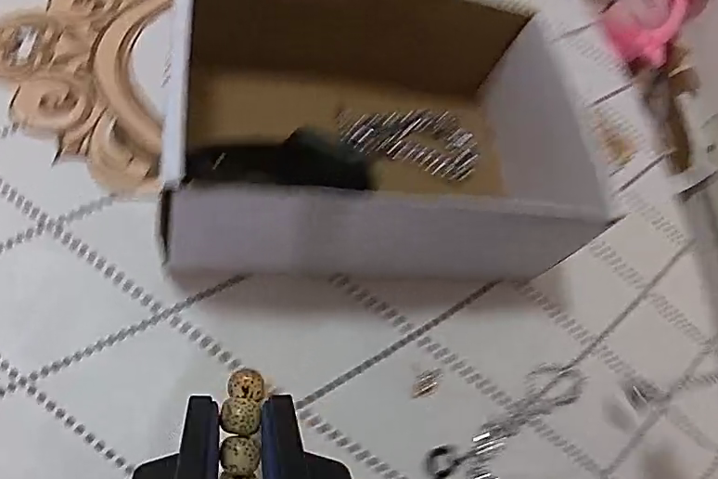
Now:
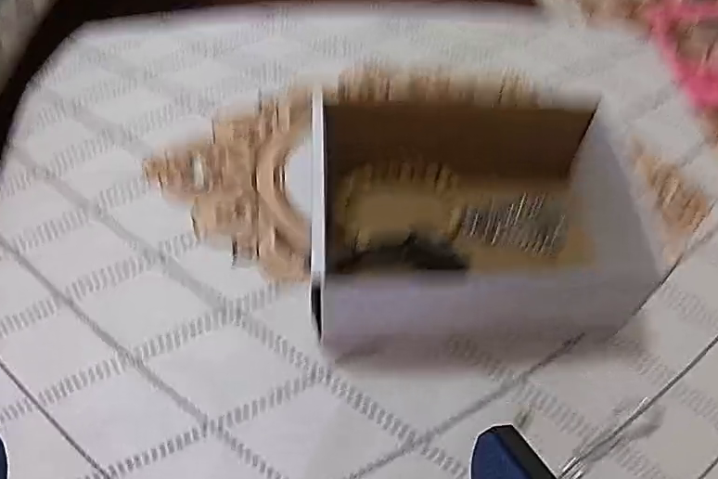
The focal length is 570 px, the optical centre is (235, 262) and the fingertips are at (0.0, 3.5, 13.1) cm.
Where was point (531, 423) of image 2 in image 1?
[434, 388]
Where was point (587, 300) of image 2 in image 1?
[507, 237]
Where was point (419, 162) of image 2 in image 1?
[302, 59]
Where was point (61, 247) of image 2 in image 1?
out of view
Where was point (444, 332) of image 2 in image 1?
[327, 266]
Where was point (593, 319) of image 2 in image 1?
[512, 263]
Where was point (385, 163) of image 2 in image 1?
[259, 56]
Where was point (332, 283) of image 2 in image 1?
[186, 191]
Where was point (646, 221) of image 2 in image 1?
[590, 145]
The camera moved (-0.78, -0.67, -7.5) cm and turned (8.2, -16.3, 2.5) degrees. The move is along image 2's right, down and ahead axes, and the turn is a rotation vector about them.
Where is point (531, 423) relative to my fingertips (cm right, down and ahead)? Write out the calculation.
Match in image 1: (434, 388)
Lens distortion: too large to triangulate
Estimated depth ≈ 26.0 cm
Right of the camera ≈ 15.4 cm
Down from the camera ≈ 8.4 cm
From the fingertips = (right, down, depth) - fingertips = (15.4, 8.4, 26.0) - (0.0, 3.5, 13.1) = (15.4, 4.9, 12.9) cm
Between the fingers? no
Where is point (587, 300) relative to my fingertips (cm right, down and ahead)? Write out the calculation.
Match in image 1: (507, 237)
Lens distortion: too large to triangulate
Estimated depth ≈ 24.3 cm
Right of the camera ≈ 17.5 cm
Down from the camera ≈ 1.9 cm
From the fingertips = (right, down, depth) - fingertips = (17.5, 1.9, 24.3) - (0.0, 3.5, 13.1) = (17.5, -1.6, 11.2) cm
Between the fingers? no
